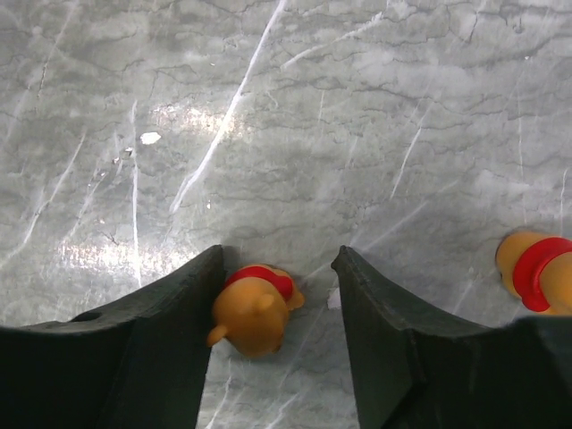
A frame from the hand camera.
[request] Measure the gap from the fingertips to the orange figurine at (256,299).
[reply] 1.4 in
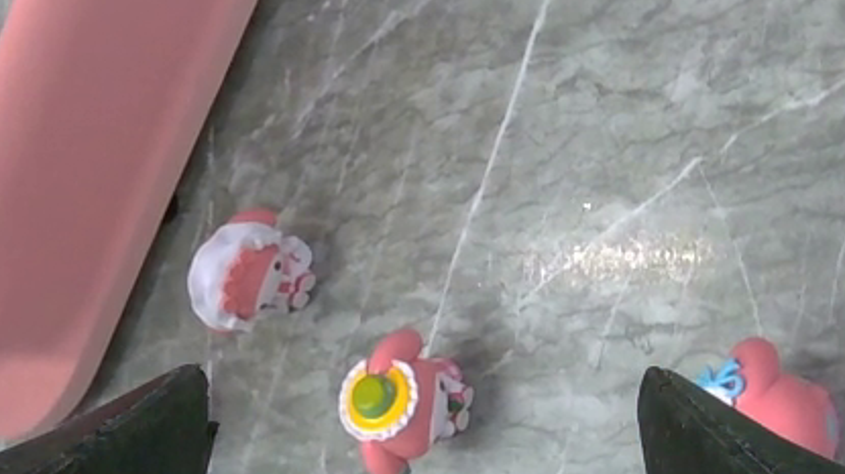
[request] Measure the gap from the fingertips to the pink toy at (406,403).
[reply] 5.8 in
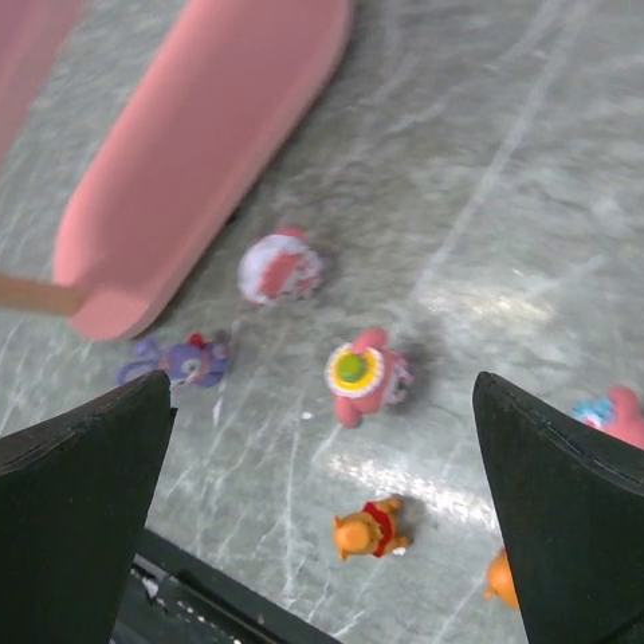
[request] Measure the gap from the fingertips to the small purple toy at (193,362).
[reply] 10.3 in
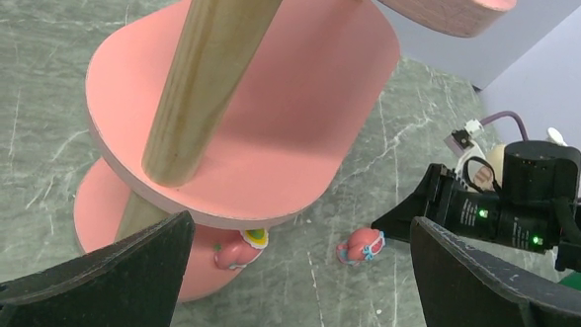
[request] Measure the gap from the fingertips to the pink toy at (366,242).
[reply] 12.8 in
